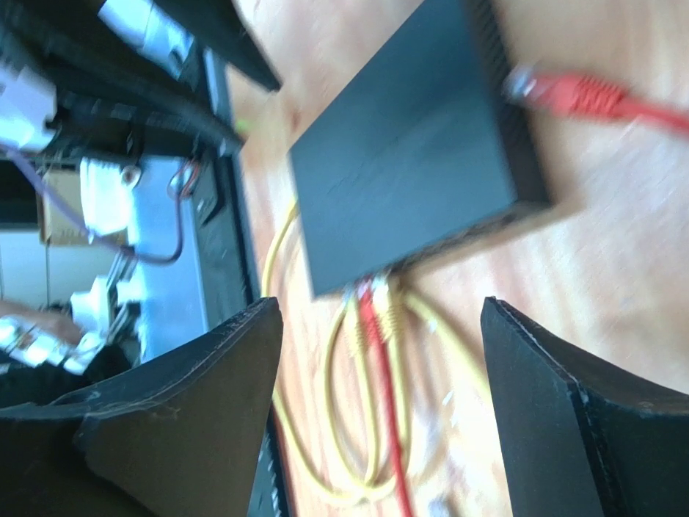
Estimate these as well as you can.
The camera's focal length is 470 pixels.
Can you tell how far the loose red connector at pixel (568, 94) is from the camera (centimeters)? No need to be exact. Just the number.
17
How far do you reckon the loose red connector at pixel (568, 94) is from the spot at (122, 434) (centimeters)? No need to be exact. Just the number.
17
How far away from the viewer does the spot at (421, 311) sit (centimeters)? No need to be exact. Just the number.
24
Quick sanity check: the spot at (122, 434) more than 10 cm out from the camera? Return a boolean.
false
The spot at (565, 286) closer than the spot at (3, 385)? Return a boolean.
true
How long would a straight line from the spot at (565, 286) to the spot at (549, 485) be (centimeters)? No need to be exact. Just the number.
10
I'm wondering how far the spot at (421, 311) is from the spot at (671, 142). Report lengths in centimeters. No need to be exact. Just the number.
14
